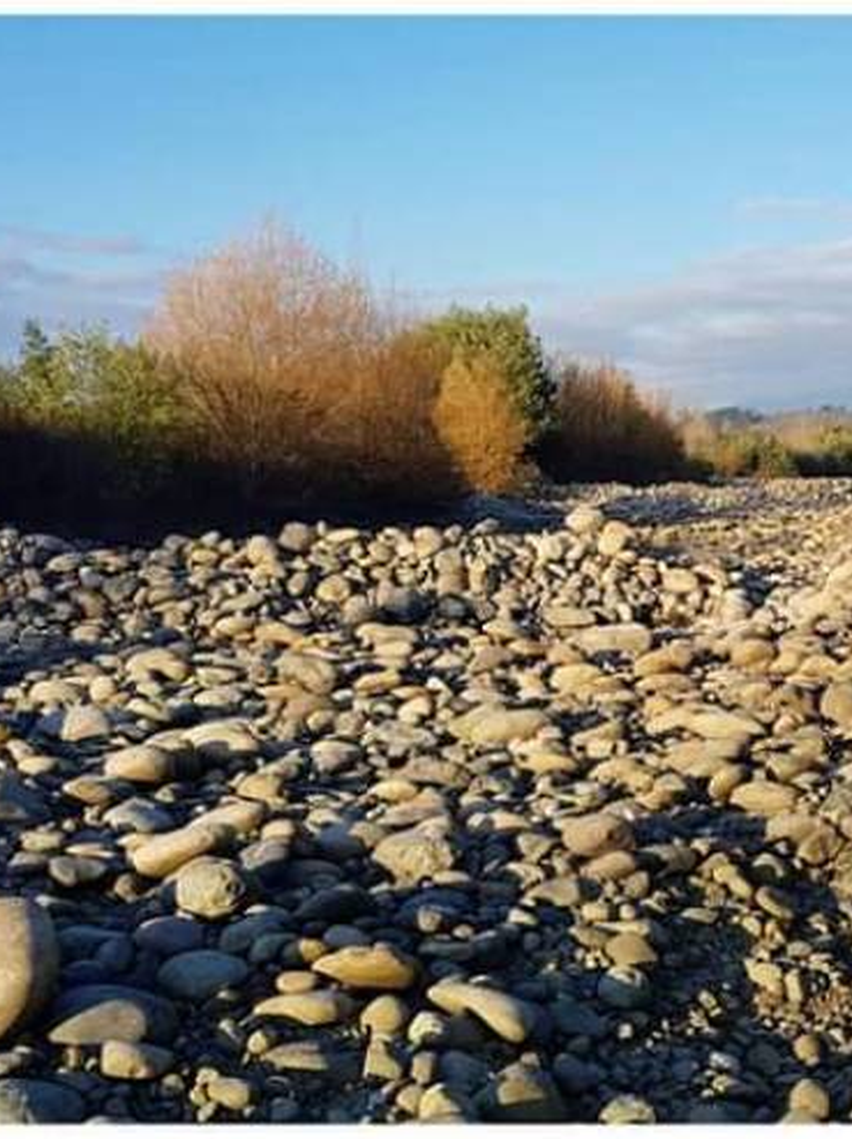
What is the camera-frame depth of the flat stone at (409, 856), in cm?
496.9
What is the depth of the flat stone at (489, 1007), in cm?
388.6
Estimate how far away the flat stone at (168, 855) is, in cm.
485.2
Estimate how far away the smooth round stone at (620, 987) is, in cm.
415.6
